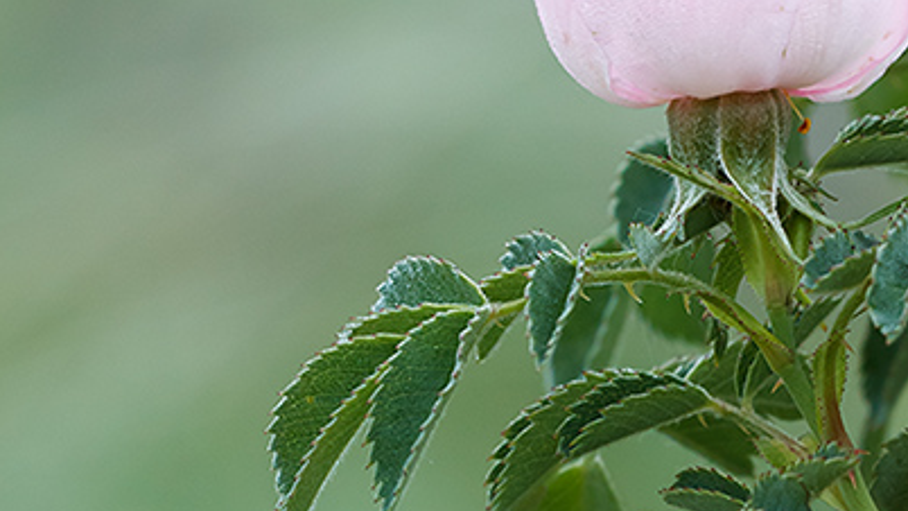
So how far away from us is the green leaflet at (x=588, y=423) in this picture?
Answer:
27.8 cm
